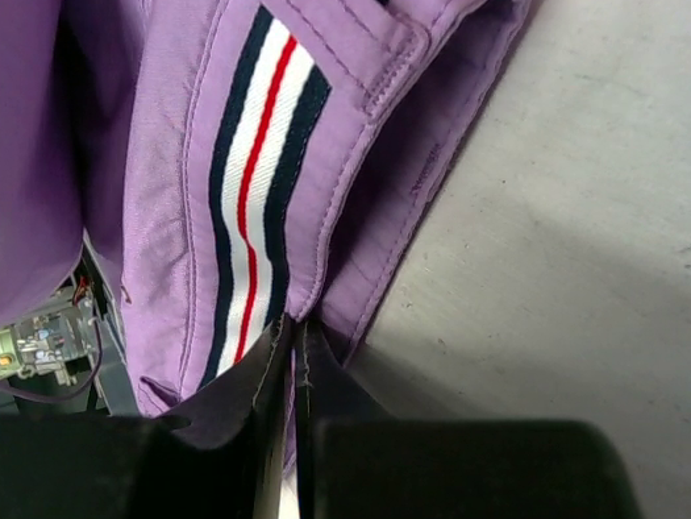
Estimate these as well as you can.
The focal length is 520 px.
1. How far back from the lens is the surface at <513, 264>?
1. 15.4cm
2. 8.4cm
2. 8.4cm
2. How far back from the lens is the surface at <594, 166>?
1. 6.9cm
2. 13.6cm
1. 6.9cm
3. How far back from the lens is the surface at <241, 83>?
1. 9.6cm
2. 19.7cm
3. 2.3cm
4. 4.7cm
1. 9.6cm
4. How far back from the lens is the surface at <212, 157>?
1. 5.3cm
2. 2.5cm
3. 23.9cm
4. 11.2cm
4. 11.2cm
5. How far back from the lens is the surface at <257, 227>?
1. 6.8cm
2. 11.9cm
2. 11.9cm
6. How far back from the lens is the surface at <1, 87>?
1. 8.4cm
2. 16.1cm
2. 16.1cm
